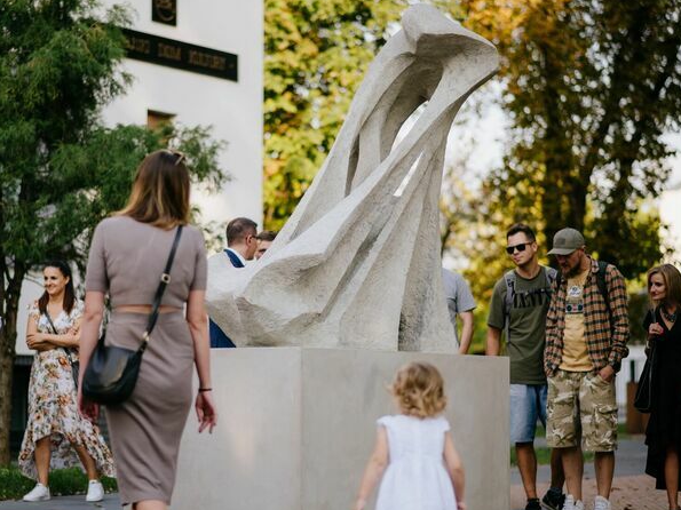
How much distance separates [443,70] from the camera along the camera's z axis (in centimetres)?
909

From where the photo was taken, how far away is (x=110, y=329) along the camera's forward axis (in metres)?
5.77

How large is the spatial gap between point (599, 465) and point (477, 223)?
31.1 metres

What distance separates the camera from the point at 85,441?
1157 centimetres

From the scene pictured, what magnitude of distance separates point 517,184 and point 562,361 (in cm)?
1626

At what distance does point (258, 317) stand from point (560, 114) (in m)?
17.6

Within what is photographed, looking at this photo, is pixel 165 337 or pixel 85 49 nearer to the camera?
pixel 165 337

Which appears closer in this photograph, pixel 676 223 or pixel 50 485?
pixel 50 485

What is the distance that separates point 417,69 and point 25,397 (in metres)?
12.0

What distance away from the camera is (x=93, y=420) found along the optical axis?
5806 mm

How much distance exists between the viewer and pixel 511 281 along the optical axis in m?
11.0

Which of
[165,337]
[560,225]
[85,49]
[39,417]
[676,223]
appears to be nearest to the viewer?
[165,337]

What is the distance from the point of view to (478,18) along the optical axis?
26.8 m

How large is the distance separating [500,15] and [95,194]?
1346cm

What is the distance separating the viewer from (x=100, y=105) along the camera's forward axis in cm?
1545

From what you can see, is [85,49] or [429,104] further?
[85,49]

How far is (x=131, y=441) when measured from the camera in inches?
225

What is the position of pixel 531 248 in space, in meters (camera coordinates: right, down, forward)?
(1.42, -0.05, 10.78)

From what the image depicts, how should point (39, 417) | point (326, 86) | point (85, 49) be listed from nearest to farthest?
point (39, 417)
point (85, 49)
point (326, 86)

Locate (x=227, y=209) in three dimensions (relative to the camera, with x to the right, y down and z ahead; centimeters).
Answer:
(-180, -72, 2286)

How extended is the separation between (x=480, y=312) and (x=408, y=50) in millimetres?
45412

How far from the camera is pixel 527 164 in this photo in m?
25.4

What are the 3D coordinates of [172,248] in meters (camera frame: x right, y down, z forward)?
(-0.68, -0.03, 5.80)
